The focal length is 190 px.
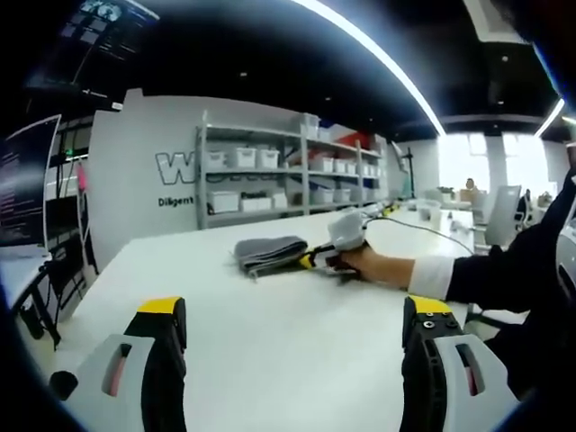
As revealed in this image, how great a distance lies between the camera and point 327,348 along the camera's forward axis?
0.652 ft

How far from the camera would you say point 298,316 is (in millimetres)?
278

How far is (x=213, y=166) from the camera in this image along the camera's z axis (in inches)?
86.35

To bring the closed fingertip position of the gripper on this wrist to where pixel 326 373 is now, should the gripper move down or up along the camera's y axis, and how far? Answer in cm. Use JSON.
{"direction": "down", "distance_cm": 12.7}

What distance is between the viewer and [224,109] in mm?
2619

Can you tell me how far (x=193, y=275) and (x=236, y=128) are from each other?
2.19m

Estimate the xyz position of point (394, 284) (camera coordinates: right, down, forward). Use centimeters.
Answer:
(21.1, 14.3, 33.2)

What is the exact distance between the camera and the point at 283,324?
0.26 meters

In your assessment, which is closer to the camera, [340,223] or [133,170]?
[340,223]

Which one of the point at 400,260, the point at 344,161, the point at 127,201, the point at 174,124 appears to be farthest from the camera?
the point at 344,161

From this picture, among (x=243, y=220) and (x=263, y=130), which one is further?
(x=243, y=220)

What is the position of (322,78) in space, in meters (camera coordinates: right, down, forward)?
(0.498, -2.180, 2.464)

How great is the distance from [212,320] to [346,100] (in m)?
3.94

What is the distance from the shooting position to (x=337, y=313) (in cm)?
27.8

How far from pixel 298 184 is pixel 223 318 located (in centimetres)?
342.6

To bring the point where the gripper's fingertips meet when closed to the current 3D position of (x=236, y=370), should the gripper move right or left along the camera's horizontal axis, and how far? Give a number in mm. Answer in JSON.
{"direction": "left", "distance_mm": 62}

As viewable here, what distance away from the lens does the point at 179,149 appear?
7.476 feet

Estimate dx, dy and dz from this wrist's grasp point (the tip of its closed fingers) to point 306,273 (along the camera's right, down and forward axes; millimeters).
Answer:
(39, 92, 328)

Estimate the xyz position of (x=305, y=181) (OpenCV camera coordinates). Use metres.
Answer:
(0.209, -0.502, 2.816)

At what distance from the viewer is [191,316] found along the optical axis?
0.854ft

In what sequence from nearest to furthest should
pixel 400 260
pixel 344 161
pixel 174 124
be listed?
pixel 400 260, pixel 174 124, pixel 344 161

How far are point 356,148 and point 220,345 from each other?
401.5 centimetres

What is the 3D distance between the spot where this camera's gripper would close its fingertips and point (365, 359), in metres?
0.16

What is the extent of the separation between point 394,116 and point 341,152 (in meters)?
1.75

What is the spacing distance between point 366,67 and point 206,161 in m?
2.70

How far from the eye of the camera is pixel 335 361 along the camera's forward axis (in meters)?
0.17

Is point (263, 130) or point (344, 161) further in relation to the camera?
point (344, 161)
